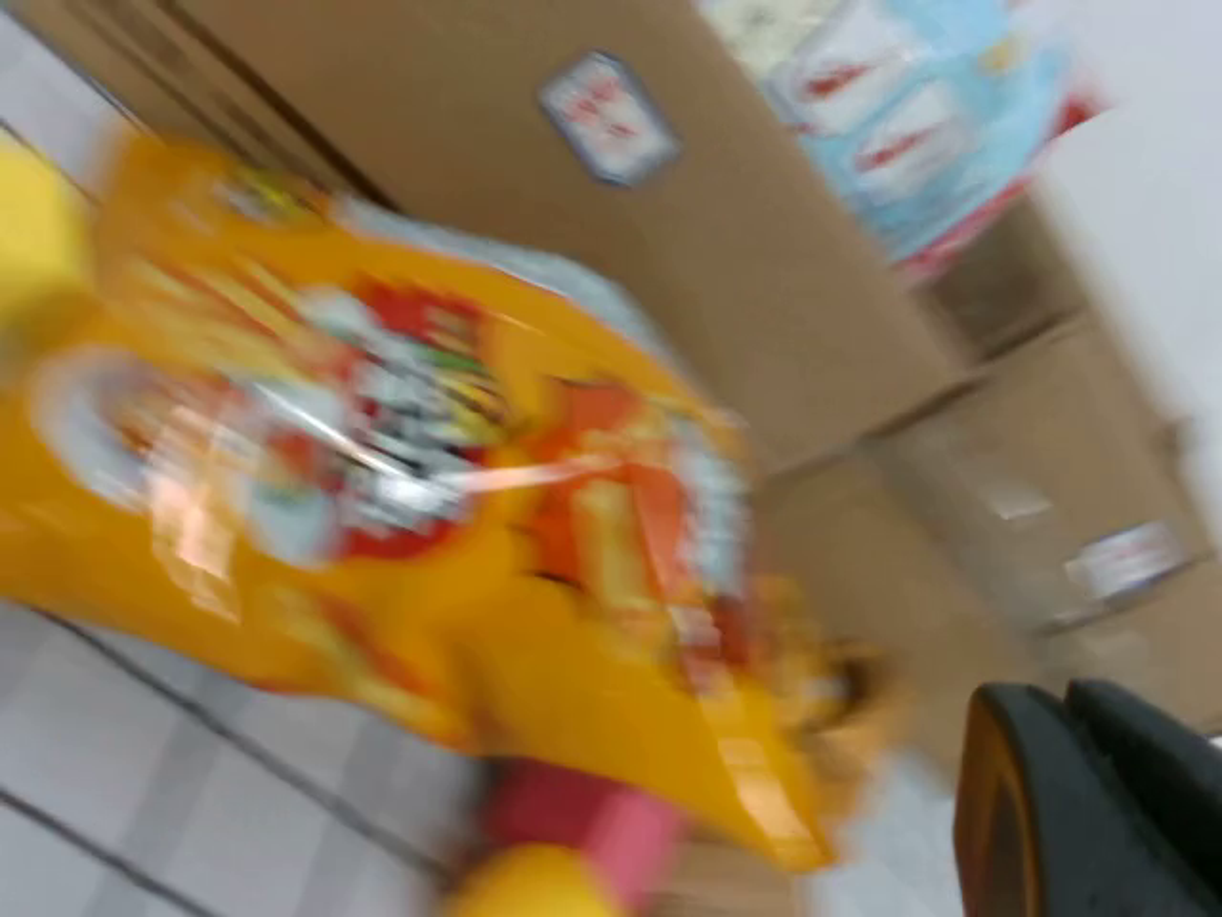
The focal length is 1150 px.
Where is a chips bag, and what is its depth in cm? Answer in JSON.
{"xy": [333, 459], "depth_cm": 26.0}
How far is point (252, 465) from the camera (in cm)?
25.4
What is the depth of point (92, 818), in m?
0.25
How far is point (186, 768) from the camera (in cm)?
27.2
